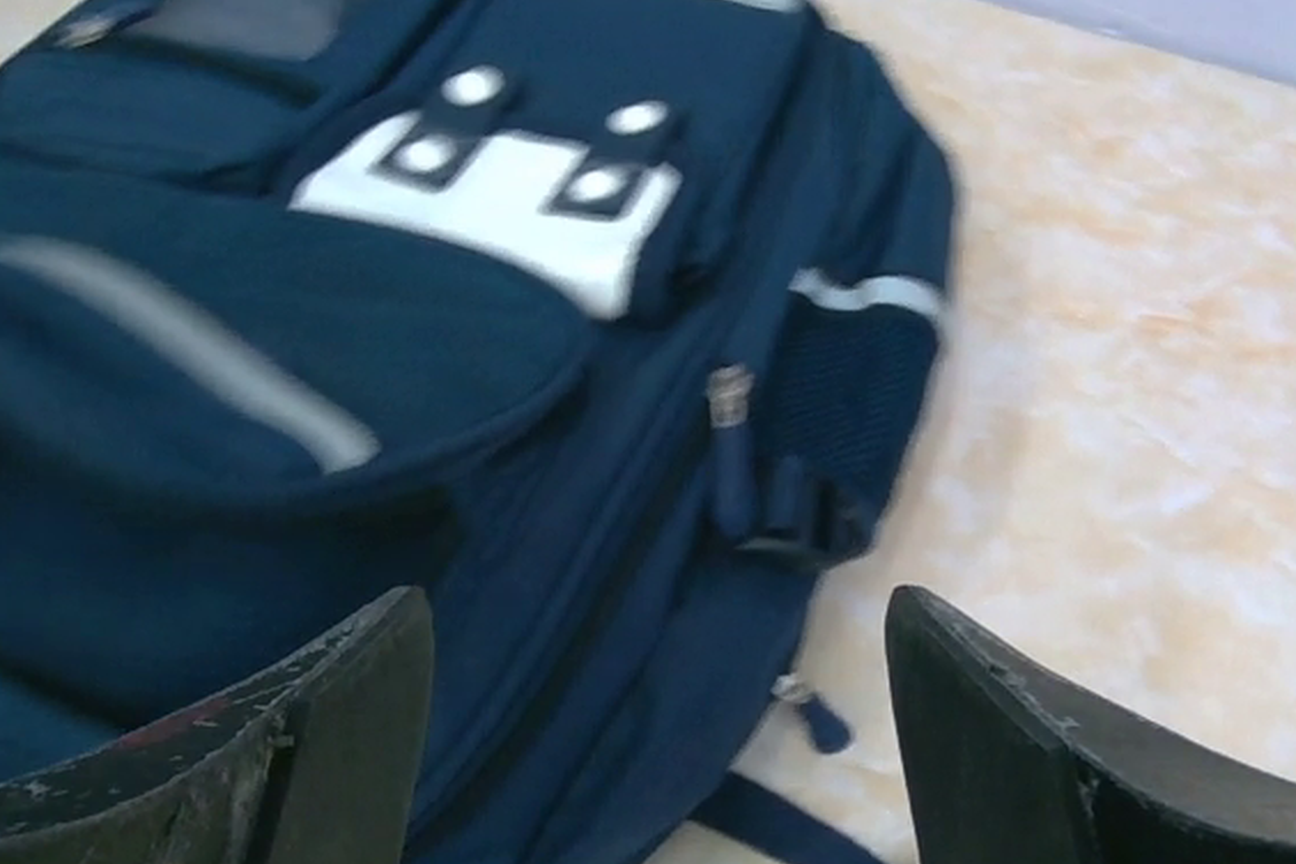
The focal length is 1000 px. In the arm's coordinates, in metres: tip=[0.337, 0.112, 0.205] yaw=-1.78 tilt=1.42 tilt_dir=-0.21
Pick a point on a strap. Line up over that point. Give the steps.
Strap: pixel (750, 814)
Spot straight below the gripper: (657, 808)
Error right in the image ≈ 0.030 m
Error up in the image ≈ 0.014 m
Image right, in the arm's axes = (cos(yaw), sin(yaw)) = (cos(-1.78), sin(-1.78)) = (-0.208, -0.978)
Image up, in the arm's axes = (-sin(yaw), cos(yaw)) = (0.978, -0.208)
Move = error right * image right + error up * image up = 0.030 * (-0.208, -0.978) + 0.014 * (0.978, -0.208) = (0.007, -0.032) m
Goal = tip + move = (0.337, 0.112) + (0.007, -0.032) = (0.344, 0.080) m
Distance to move = sqrt(0.007^2 + (-0.032)^2) = 0.033 m
Lined up to begin with (within 0.02 m)? 0.033 >= 0.02, so no
